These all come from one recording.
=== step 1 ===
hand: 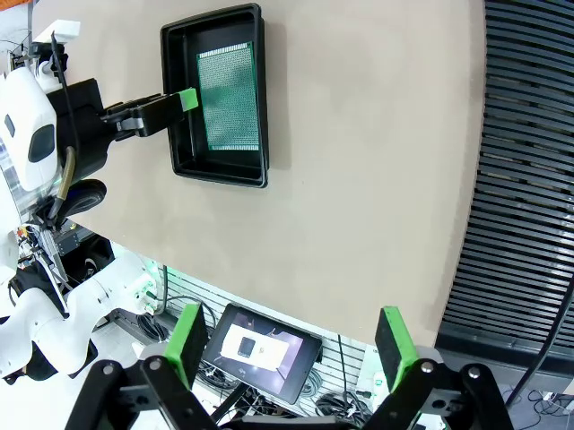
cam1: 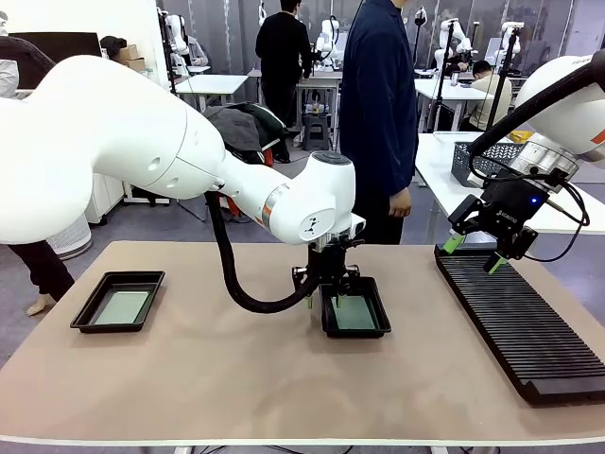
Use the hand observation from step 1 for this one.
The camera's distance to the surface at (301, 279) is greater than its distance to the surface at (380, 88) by 5.6 inches.
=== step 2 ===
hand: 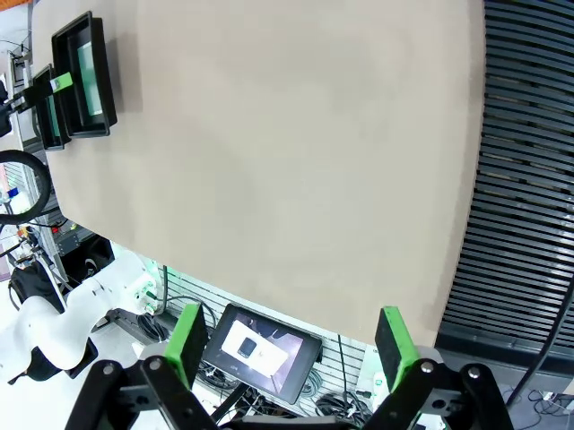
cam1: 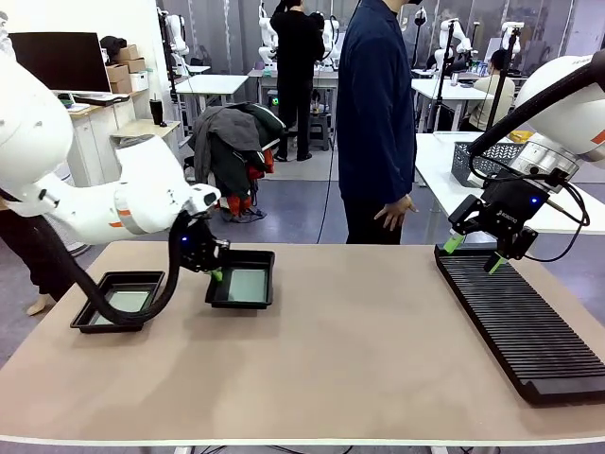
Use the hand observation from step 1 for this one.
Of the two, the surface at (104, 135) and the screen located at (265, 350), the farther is the screen located at (265, 350).
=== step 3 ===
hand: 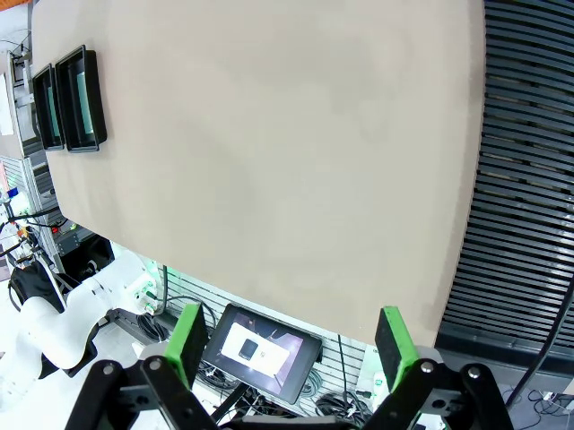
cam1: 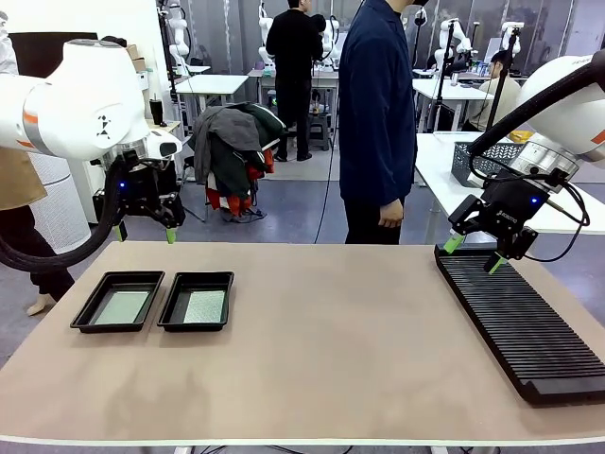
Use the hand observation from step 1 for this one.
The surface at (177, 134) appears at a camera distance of 14.5 inches.
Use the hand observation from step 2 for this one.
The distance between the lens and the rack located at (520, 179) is 8.3 inches.
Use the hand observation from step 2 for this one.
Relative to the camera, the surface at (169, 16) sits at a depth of 12.9 inches.
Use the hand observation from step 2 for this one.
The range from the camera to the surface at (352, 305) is 14.9 inches.
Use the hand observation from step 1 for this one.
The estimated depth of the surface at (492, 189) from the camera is 8.9 inches.
